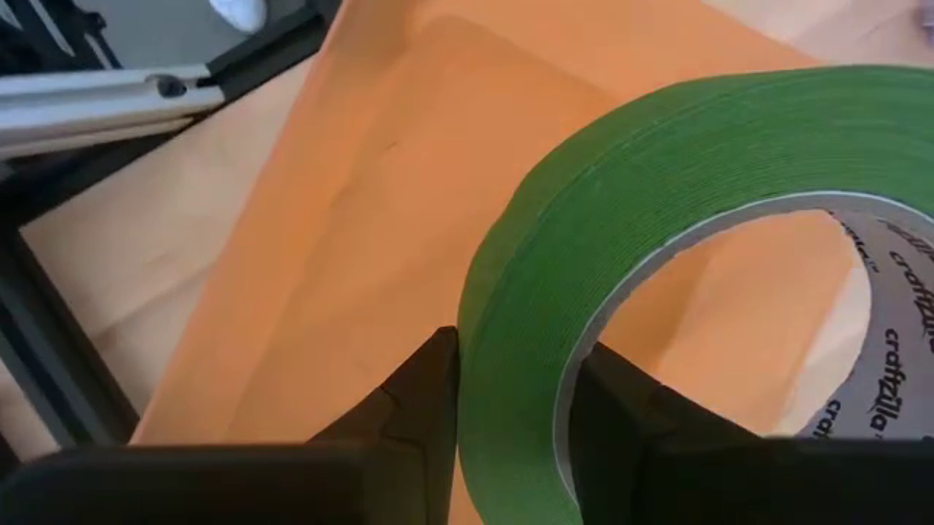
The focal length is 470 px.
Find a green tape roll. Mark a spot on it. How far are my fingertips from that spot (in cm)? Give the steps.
Where the fingertips would meet: pixel (508, 345), depth ~ 10.9 cm
Green tape roll: pixel (731, 148), depth ~ 7.2 cm
Forward = object depth - fingertip depth = 7.2 - 10.9 = -3.7 cm
Right of the fingertips ~ 3.1 cm
Down from the fingertips ~ -3.6 cm
Straight-line distance = sqrt(forward**2 + right**2 + down**2) = sqrt((-3.7)**2 + 3.1**2 + (-3.6)**2) = 6.0 cm
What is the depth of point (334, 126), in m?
0.21
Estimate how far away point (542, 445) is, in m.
0.09
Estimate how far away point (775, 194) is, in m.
0.07
